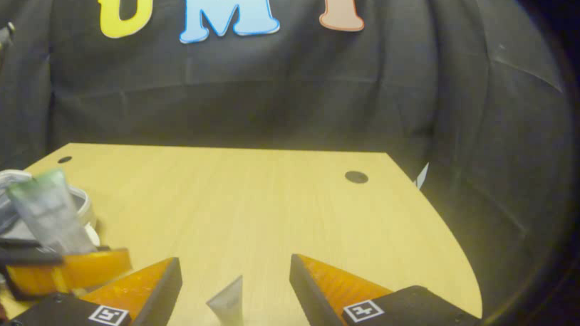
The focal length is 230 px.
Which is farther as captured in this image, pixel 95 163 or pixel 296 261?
pixel 95 163

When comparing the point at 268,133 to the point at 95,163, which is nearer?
the point at 95,163

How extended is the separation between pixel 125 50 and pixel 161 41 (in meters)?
0.168

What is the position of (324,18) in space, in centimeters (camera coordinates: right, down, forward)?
(14.1, -49.5, 56.7)

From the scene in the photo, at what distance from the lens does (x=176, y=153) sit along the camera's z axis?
555 mm

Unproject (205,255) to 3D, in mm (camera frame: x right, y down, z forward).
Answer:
(-110, 149, 277)

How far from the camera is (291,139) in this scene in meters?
0.733

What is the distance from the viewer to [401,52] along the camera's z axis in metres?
0.596

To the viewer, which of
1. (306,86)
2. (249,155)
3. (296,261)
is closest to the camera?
(296,261)

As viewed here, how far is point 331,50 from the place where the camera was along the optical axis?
61.3 cm

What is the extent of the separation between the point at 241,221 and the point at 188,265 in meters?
0.122

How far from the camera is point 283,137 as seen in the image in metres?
0.729

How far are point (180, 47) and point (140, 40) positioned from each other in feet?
0.594

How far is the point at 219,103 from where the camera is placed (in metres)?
0.681

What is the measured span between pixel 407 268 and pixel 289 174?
32.7 cm

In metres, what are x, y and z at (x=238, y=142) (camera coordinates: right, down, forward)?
(-0.171, -0.077, 0.739)

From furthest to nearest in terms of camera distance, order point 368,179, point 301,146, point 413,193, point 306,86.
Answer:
1. point 301,146
2. point 306,86
3. point 368,179
4. point 413,193

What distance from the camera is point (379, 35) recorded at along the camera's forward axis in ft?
1.914

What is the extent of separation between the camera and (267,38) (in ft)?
1.960

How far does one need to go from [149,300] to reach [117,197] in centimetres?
39.7

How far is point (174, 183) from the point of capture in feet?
1.408

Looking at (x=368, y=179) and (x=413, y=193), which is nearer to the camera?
(x=413, y=193)

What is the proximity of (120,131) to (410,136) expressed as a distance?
3.583 feet
